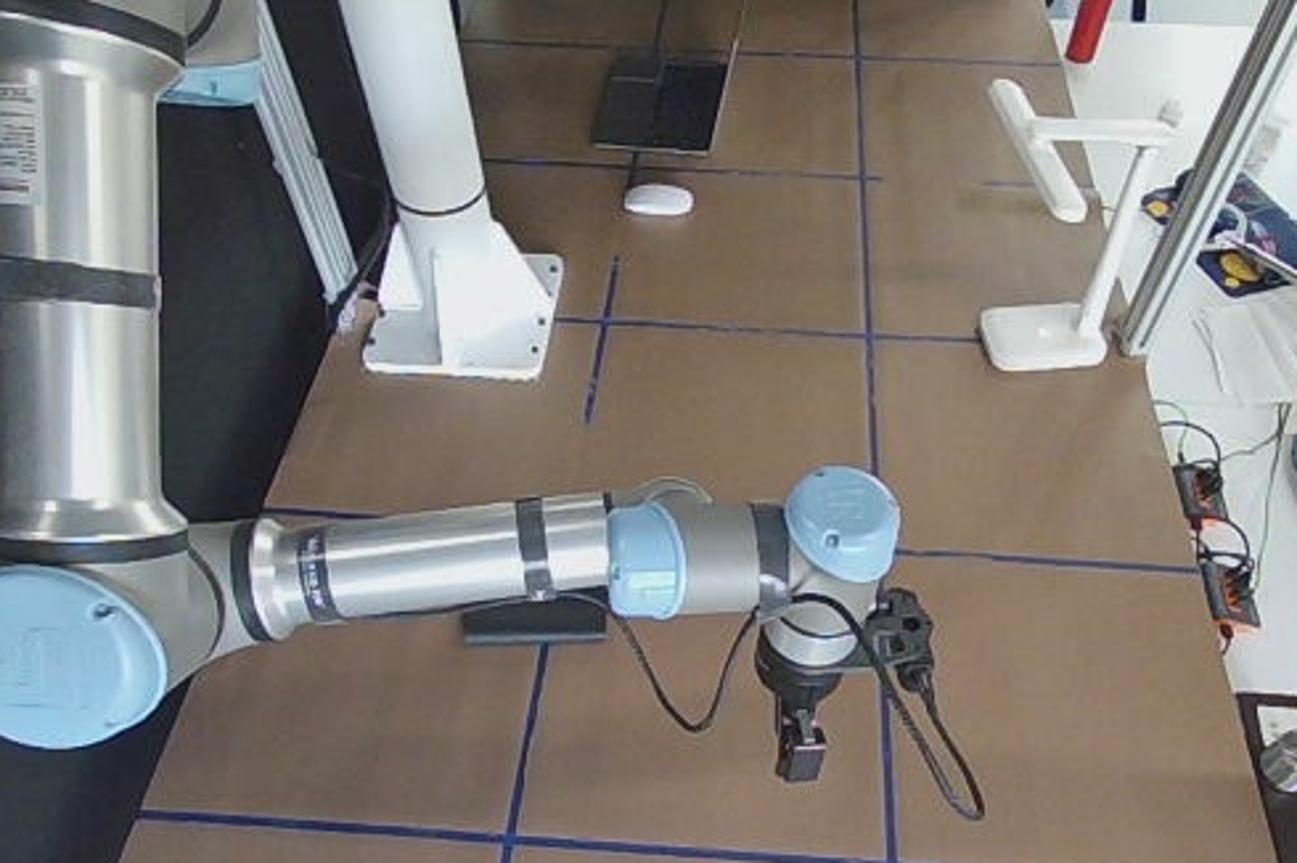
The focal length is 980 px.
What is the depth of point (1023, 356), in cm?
141.2
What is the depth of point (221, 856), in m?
1.015
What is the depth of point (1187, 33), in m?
2.190
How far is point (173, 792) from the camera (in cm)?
105.5
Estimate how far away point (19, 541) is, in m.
0.558
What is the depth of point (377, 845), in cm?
102.0
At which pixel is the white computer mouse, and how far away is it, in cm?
(657, 199), 163.1 cm
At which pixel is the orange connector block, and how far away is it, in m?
(1224, 565), 1.298 m
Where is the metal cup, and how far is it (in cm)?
(1295, 761), 108.4 cm
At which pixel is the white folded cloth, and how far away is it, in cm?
(1245, 353), 158.3 cm
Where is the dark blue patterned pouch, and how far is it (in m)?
(1242, 215), 1.762 m
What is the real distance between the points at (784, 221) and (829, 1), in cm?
77.2
